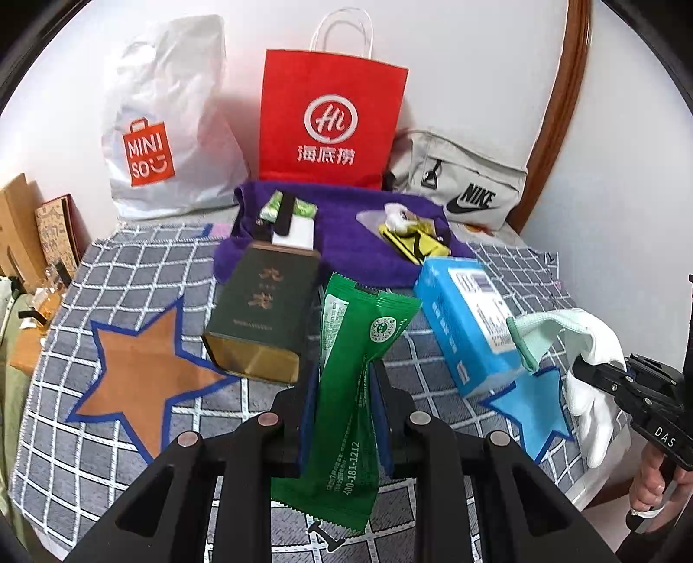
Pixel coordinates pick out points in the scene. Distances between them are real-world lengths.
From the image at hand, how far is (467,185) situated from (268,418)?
0.538m

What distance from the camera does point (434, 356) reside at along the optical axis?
0.906 ft

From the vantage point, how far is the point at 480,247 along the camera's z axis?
0.462 metres

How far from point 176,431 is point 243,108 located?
52.8cm

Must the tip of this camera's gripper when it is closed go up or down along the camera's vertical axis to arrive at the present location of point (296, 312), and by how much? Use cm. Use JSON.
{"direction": "up", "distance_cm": 2.6}

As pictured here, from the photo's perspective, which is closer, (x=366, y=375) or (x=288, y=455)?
(x=288, y=455)

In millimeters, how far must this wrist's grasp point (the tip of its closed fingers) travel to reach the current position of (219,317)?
115

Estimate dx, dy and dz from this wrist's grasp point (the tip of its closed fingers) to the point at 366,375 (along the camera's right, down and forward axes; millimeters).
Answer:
(10, -4, -22)

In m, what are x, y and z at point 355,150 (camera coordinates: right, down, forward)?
(0.023, -0.258, 0.402)

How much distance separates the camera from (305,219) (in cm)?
34.8

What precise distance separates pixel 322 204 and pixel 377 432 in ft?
1.361

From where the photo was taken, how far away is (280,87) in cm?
30.2

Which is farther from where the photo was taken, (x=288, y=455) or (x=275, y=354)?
(x=275, y=354)

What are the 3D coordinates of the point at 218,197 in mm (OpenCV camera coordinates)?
(-199, -166, 372)

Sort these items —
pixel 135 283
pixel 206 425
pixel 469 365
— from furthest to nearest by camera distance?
1. pixel 135 283
2. pixel 469 365
3. pixel 206 425

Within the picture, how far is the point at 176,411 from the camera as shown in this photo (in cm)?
18.4

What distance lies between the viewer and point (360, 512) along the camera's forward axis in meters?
0.090

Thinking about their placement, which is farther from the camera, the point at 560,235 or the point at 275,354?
the point at 560,235

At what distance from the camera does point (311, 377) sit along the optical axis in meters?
0.105

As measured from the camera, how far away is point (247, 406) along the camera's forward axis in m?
0.206

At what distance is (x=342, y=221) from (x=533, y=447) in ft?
1.376

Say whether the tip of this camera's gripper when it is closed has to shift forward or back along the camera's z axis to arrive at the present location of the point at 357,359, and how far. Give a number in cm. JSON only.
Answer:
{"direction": "back", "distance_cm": 2.3}

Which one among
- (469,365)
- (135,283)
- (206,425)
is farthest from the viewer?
(135,283)

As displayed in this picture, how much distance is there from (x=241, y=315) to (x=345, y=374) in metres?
0.119

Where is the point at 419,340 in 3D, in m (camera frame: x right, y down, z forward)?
(0.087, 0.044, 0.287)

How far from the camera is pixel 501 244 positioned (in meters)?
0.503

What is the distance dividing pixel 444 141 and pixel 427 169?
6.7 cm
